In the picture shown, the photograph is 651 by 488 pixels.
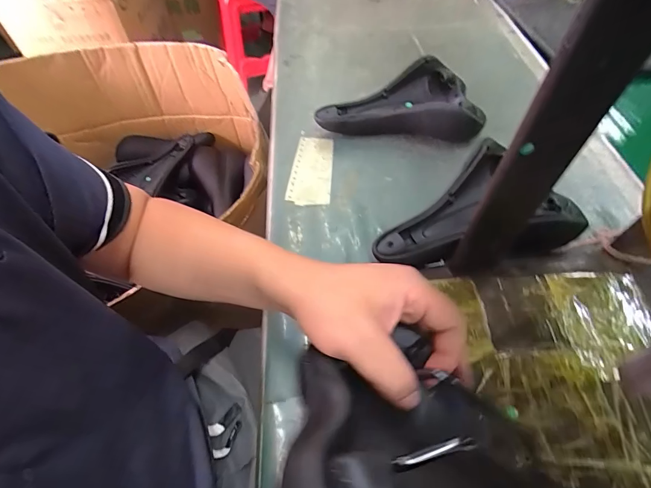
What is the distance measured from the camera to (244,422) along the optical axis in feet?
1.433

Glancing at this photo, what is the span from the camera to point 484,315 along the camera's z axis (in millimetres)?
356

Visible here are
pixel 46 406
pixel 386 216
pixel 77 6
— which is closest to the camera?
pixel 46 406

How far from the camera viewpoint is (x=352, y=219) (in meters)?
0.480

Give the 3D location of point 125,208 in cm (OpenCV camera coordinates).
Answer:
(-17.4, -3.1, 30.4)

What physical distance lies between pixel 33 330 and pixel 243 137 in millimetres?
842

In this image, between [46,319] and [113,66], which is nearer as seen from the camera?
[46,319]

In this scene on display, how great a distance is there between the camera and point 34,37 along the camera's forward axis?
1.384 m

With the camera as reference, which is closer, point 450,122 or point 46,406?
point 46,406

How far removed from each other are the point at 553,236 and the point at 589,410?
0.617ft

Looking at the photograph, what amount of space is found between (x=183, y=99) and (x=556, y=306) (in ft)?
3.047

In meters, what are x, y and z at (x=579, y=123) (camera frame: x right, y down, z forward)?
(0.182, -0.087, 0.251)

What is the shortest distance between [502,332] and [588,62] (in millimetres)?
243

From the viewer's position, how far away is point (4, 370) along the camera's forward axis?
0.194 m

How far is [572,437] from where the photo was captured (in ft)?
0.974

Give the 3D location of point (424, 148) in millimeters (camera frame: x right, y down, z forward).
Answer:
(157, -152, 555)

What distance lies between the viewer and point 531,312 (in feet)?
1.177

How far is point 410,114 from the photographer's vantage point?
52.9 centimetres

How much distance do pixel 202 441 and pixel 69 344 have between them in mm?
223

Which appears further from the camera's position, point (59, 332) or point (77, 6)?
point (77, 6)

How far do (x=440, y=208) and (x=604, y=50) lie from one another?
235 millimetres

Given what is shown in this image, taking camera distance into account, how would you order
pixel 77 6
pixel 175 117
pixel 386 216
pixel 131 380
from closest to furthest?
pixel 131 380 → pixel 386 216 → pixel 175 117 → pixel 77 6

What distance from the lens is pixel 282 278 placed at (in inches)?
9.80
